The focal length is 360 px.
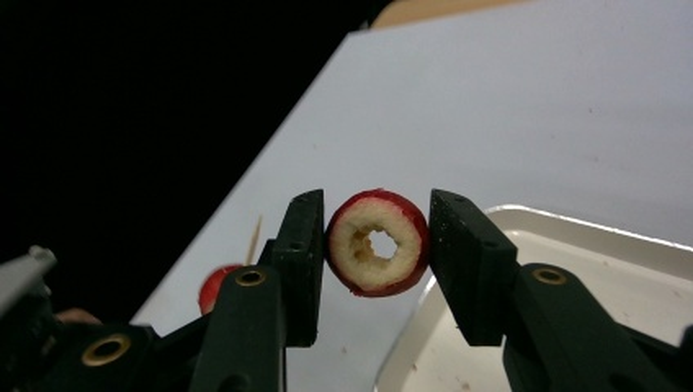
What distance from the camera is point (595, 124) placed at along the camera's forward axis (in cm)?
22.8

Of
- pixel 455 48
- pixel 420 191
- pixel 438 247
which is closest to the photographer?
pixel 438 247

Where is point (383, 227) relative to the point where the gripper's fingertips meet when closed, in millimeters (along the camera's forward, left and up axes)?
(-20, -1, -2)

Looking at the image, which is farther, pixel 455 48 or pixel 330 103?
pixel 330 103

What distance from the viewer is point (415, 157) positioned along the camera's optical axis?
0.309m

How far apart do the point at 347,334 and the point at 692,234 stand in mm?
200

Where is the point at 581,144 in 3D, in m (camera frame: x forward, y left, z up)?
(0.227, -0.151, 0.033)

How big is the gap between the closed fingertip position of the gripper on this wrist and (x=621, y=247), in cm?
14.2

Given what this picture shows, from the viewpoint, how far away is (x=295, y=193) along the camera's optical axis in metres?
0.387

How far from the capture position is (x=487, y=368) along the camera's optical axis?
0.611 feet

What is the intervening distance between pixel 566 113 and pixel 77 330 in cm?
33.9

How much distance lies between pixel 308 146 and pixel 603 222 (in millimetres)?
308

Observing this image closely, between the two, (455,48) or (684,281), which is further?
(455,48)

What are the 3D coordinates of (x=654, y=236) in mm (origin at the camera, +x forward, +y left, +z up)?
(177, -155, -20)

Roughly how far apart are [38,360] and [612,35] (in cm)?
41.4

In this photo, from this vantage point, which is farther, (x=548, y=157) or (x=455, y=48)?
(x=455, y=48)

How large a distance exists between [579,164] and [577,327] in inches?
8.00

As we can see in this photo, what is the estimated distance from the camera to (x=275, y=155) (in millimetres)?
461

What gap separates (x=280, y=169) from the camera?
43.5 cm

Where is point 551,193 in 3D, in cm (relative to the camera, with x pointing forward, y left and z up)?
(22.0, -12.8, 0.1)

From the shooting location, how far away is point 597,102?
0.236 meters

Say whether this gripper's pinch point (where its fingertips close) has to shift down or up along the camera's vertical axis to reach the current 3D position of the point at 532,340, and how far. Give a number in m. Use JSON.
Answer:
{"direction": "down", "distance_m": 0.019}

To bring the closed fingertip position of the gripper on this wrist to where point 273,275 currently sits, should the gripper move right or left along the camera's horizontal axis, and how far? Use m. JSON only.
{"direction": "left", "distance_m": 0.023}

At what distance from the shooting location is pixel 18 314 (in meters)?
0.167

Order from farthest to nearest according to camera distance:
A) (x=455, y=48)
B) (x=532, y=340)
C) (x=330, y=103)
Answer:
(x=330, y=103) > (x=455, y=48) > (x=532, y=340)

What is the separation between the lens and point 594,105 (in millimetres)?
237

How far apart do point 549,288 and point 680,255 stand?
143mm
